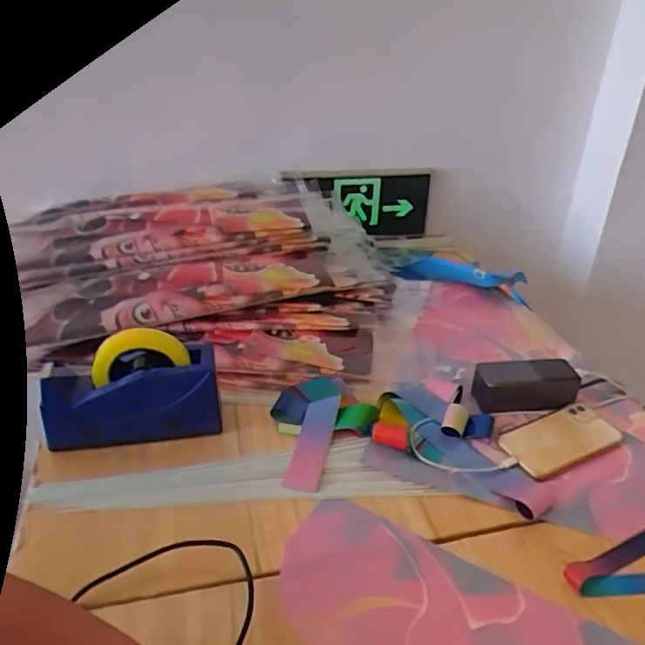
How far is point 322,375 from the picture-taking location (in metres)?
0.773

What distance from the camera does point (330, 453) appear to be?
65.4cm

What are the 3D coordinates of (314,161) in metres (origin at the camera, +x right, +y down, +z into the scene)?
(-0.018, -0.348, 1.203)

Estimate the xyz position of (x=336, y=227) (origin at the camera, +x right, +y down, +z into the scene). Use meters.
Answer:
(0.026, -0.168, 0.988)

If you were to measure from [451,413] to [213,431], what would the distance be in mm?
301

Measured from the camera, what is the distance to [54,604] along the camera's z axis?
375mm

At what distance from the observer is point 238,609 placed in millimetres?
506

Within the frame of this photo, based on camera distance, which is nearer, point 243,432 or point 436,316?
point 243,432

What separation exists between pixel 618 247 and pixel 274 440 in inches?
47.08

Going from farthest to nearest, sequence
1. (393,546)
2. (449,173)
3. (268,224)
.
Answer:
(449,173), (268,224), (393,546)

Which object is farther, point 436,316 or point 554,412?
point 436,316

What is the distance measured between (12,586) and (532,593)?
43.4cm

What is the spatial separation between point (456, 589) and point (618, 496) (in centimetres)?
23.0

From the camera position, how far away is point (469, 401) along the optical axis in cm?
77.2

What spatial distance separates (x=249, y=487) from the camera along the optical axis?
0.616 m

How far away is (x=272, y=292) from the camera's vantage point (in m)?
0.836

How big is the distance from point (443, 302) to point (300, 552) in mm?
563

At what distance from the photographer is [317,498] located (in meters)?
0.608

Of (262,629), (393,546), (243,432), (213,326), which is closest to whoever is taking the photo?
(262,629)

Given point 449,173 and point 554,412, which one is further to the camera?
point 449,173

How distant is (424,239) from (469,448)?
0.648 m

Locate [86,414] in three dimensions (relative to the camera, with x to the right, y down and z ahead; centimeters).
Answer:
(-26.8, 10.5, 63.2)

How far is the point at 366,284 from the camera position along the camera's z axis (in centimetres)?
90.7
